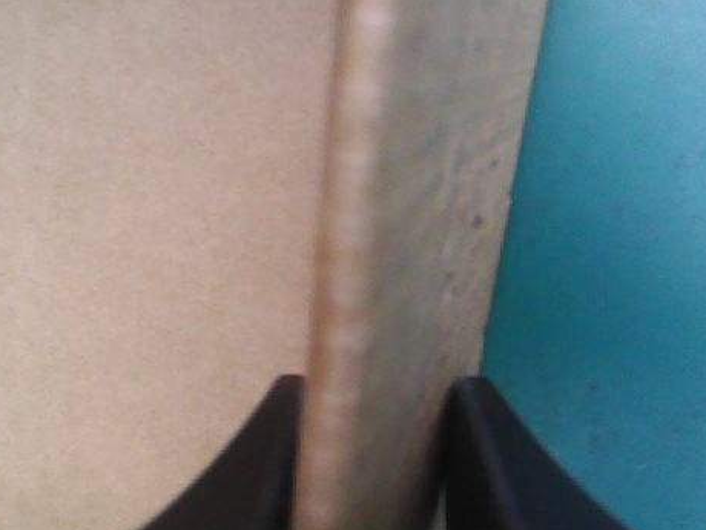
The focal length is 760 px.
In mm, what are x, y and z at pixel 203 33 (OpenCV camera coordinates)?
(-32, -49, 160)

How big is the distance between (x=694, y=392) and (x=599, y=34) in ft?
0.234

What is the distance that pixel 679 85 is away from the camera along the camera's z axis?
0.448 feet

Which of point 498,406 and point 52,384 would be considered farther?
point 52,384

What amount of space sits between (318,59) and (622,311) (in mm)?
79

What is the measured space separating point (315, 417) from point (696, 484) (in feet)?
0.350

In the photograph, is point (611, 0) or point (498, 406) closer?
point (498, 406)

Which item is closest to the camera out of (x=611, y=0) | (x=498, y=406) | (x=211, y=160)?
(x=498, y=406)

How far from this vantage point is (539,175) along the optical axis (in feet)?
0.487

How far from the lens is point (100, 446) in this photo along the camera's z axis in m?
0.194

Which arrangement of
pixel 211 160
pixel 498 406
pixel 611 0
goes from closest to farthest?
pixel 498 406, pixel 611 0, pixel 211 160

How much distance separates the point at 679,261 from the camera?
14.3 cm

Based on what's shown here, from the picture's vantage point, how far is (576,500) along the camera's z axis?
85 mm

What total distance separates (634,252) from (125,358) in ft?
0.389

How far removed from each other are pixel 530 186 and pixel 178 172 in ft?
0.251

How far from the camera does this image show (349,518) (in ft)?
0.270

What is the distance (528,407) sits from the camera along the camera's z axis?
0.160 meters

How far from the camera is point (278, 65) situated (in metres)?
0.156

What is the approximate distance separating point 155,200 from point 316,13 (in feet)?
0.184

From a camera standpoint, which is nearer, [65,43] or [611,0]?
[611,0]

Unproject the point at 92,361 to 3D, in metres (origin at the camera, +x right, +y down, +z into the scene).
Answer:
(-0.063, 0.023, 0.189)

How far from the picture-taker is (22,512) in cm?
20.8

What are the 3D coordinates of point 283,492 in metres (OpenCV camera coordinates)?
(-0.008, 0.025, 0.086)
